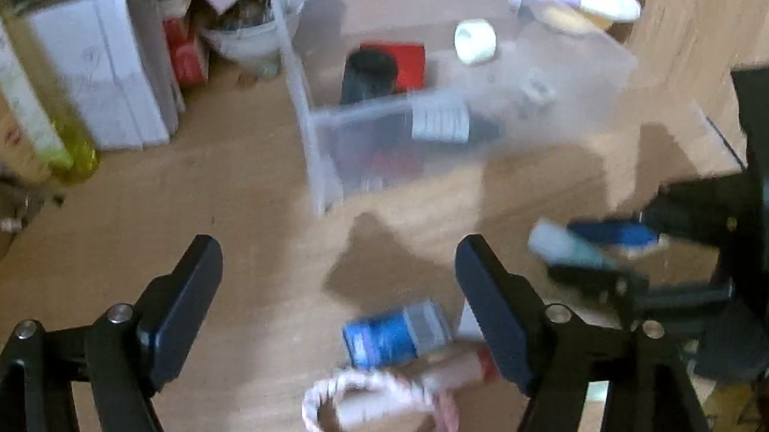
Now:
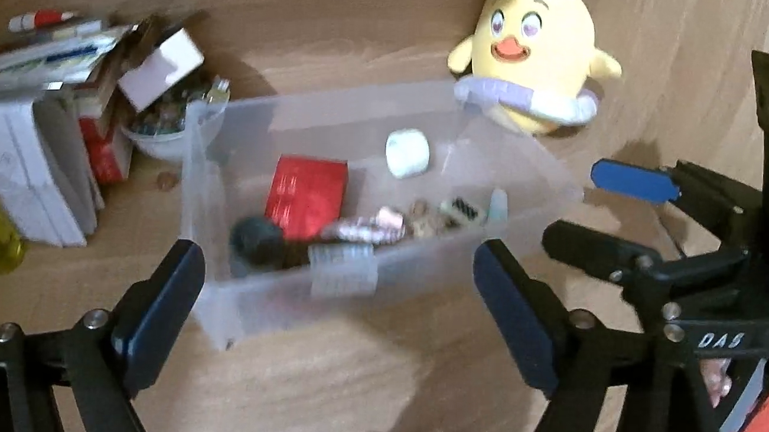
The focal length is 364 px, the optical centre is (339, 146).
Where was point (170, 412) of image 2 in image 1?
[266, 286]
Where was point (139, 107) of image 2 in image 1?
[220, 10]
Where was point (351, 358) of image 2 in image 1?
[447, 214]
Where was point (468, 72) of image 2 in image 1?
out of view
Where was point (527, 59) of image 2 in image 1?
out of view
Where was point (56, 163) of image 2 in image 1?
[144, 54]
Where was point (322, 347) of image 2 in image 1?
[419, 205]
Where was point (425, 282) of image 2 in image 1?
[510, 139]
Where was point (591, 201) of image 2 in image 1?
[644, 95]
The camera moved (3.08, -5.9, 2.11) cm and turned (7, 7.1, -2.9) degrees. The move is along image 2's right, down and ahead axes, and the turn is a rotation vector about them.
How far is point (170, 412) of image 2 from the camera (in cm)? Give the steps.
Match in image 1: (266, 286)
Lens distortion: too large to triangulate
Depth ~ 15.4 cm
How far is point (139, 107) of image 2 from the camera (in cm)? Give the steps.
Match in image 1: (220, 10)
Lens distortion: too large to triangulate
Depth ~ 27.2 cm
